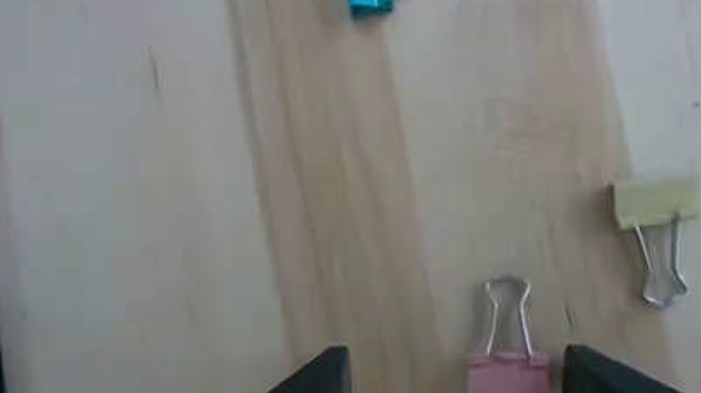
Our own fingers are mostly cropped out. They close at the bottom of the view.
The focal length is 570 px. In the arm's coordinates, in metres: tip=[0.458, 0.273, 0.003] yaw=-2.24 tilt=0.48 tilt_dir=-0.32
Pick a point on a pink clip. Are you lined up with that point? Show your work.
Pink clip: at (507, 374)
Where the gripper would land: (471, 373)
Gap right in the picture ≈ 0.007 m
Gap up in the picture ≈ 0.001 m
Picture right, in the arm's axes = (cos(yaw), sin(yaw)) = (cos(-2.24), sin(-2.24)) = (-0.620, -0.784)
Picture up, in the arm's axes = (-sin(yaw), cos(yaw)) = (0.784, -0.620)
Move = gap right · picture right + gap up · picture up = 0.007 · (-0.620, -0.784) + 0.001 · (0.784, -0.620) = (-0.004, -0.006) m
New position = tip + move = (0.458, 0.273) + (-0.004, -0.006) = (0.454, 0.267) m
Distance to move = √((-0.004)² + (-0.006)²) = 0.007 m
Lined up (within 0.02 m)? 0.007 < 0.02, so yes
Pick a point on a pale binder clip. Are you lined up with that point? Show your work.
Pale binder clip: at (654, 205)
Where the gripper would land: (471, 373)
Gap right in the picture ≈ 0.035 m
Gap up in the picture ≈ 0.033 m
Picture right, in the arm's axes = (cos(yaw), sin(yaw)) = (cos(-2.24), sin(-2.24)) = (-0.620, -0.784)
Picture up, in the arm's axes = (-sin(yaw), cos(yaw)) = (0.784, -0.620)
Move = gap right · picture right + gap up · picture up = 0.035 · (-0.620, -0.784) + 0.033 · (0.784, -0.620) = (0.004, -0.048) m
New position = tip + move = (0.458, 0.273) + (0.004, -0.048) = (0.462, 0.225) m
Distance to move = √(0.004² + (-0.048)²) = 0.048 m
Lined up (within 0.02 m)? 0.048 ≥ 0.02, so no
